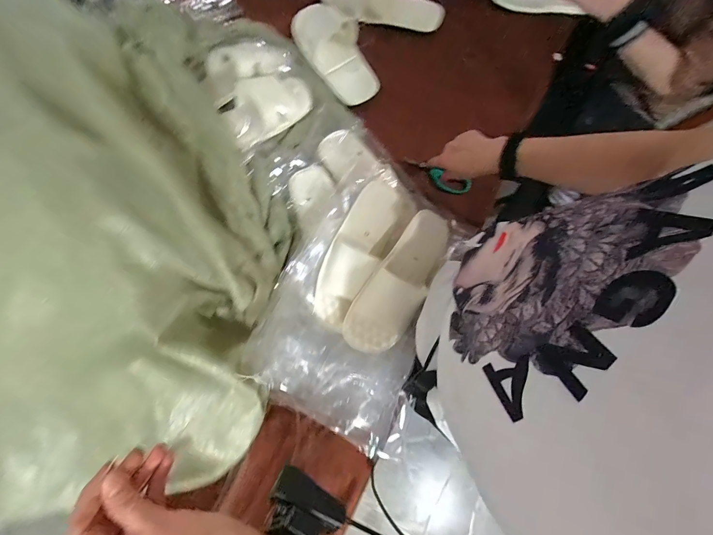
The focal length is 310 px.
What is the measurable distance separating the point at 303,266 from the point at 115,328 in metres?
0.297

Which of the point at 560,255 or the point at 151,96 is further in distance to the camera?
the point at 151,96

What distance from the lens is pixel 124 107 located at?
0.463m

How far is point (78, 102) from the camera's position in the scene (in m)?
0.429

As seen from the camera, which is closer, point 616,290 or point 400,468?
point 616,290

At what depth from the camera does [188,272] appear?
0.454 metres

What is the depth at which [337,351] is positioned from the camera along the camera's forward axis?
55.7 centimetres

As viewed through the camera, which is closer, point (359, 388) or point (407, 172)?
point (359, 388)

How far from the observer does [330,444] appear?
20.82 inches

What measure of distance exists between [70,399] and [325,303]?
15.48 inches

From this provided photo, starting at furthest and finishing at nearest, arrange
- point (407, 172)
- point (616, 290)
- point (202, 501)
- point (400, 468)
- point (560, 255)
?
1. point (400, 468)
2. point (407, 172)
3. point (202, 501)
4. point (560, 255)
5. point (616, 290)

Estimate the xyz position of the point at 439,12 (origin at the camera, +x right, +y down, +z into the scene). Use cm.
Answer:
(19.0, -58.1, 70.7)

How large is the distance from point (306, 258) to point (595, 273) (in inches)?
16.39

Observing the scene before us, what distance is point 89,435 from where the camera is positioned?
1.498 ft

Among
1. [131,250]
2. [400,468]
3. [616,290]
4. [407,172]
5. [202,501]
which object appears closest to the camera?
[616,290]

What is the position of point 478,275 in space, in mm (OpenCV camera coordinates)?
(138, 10, 352)

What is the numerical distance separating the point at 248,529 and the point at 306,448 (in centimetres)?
27.3

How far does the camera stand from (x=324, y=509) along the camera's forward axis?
0.910 feet

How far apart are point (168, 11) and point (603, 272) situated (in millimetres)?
726

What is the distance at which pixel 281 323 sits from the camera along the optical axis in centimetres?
54.2

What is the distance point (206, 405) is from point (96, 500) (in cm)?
26.6

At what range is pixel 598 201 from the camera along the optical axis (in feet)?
0.856

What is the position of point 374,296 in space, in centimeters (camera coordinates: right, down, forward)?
(3.0, 4.9, 52.6)
